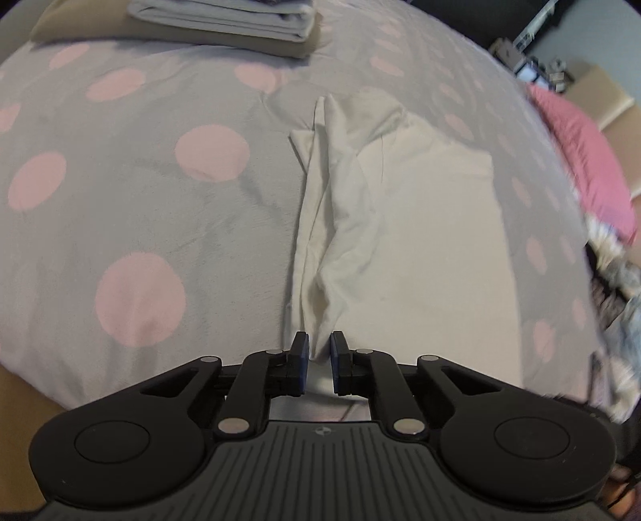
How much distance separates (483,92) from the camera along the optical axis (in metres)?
0.667

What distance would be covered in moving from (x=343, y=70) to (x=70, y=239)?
0.425 m

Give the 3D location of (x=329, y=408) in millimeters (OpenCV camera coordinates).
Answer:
(4, 103, 207)

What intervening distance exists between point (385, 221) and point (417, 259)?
44 millimetres

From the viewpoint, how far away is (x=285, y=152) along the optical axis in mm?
277

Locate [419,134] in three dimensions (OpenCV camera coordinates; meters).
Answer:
(0.119, -0.168, 0.335)

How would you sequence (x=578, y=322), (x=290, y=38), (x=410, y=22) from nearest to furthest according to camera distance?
(x=290, y=38) < (x=578, y=322) < (x=410, y=22)

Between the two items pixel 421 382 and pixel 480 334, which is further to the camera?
pixel 480 334

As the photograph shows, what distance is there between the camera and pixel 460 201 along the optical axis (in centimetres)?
31.8

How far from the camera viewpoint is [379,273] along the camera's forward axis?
0.775ft

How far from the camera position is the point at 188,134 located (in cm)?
24.7

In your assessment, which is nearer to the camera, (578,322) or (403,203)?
(403,203)

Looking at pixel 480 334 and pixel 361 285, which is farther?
pixel 480 334

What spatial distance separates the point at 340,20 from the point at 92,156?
615 millimetres

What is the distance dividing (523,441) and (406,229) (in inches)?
9.24

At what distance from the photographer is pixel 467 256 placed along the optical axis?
0.941 feet

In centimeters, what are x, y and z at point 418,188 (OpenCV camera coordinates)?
(10.0, -8.5, 29.7)

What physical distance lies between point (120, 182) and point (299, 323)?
192 millimetres

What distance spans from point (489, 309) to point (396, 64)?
0.500 meters

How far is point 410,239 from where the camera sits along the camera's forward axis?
26.4cm

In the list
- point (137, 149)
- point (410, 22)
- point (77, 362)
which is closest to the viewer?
point (77, 362)

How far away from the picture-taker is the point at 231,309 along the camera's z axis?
20.7 centimetres

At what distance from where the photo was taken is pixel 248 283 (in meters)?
0.219
